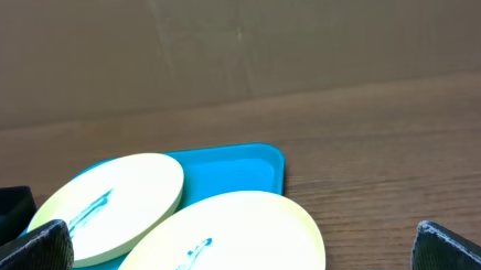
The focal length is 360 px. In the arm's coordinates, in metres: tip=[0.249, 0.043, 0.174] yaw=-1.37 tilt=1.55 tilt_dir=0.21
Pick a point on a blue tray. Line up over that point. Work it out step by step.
Blue tray: pixel (239, 166)
Spot straight below the gripper: below the image
Gap right in the image ≈ -0.047 m
Gap up in the image ≈ 0.307 m
Image right, in the arm's axes = (cos(yaw), sin(yaw)) = (cos(-1.37), sin(-1.37)) = (0.199, -0.980)
Image up, in the arm's axes = (-sin(yaw), cos(yaw)) = (0.980, 0.199)
Move = gap right × image right + gap up × image up = -0.047 × (0.199, -0.980) + 0.307 × (0.980, 0.199) = (0.292, 0.107) m
Target = tip + move = (0.249, 0.043) + (0.292, 0.107) = (0.541, 0.150) m
Length of the move = √(0.292² + 0.107²) = 0.311 m
Lined up already (within 0.02 m)? 0.311 ≥ 0.02, so no
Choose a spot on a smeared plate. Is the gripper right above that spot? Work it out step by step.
Smeared plate: pixel (233, 255)
Spot straight below the gripper: below the image
Gap right in the image ≈ -0.050 m
Gap up in the image ≈ 0.162 m
Image right, in the arm's axes = (cos(yaw), sin(yaw)) = (cos(-1.37), sin(-1.37)) = (0.199, -0.980)
Image up, in the arm's axes = (-sin(yaw), cos(yaw)) = (0.980, 0.199)
Move = gap right × image right + gap up × image up = -0.050 × (0.199, -0.980) + 0.162 × (0.980, 0.199) = (0.149, 0.081) m
Target = tip + move = (0.249, 0.043) + (0.149, 0.081) = (0.398, 0.124) m
Length of the move = √(0.149² + 0.081²) = 0.170 m
Lined up (within 0.02 m)? 0.170 ≥ 0.02, so no
